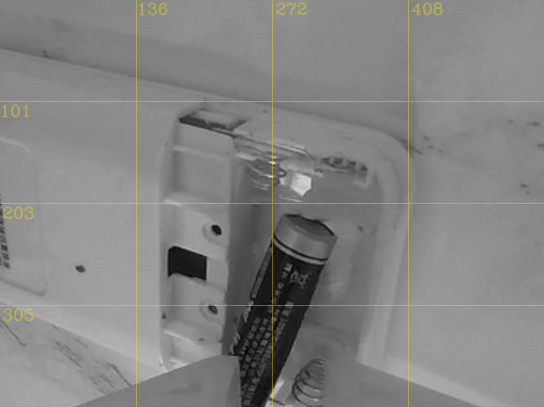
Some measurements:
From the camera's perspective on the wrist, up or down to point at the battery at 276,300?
Up
